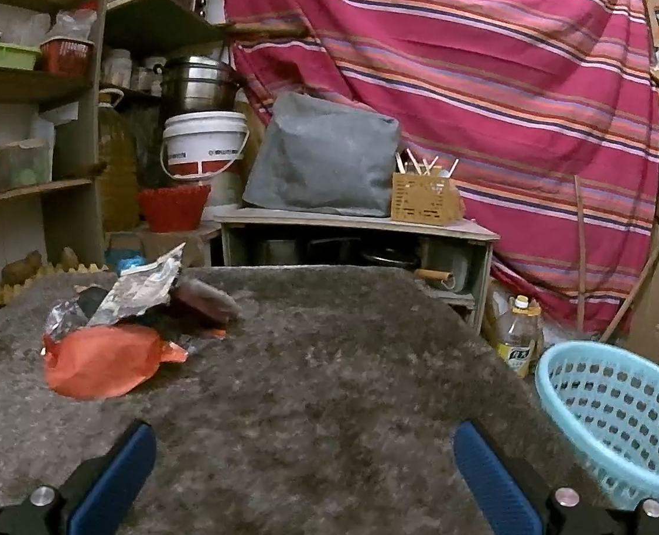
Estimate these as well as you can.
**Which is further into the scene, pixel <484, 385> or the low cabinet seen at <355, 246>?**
the low cabinet seen at <355, 246>

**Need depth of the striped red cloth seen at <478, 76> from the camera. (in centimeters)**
114.6cm

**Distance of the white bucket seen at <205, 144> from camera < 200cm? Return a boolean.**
true

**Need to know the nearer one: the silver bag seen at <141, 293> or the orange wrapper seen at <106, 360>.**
the orange wrapper

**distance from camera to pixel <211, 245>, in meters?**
0.998m

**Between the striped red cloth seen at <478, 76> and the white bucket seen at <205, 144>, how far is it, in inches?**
39.9in

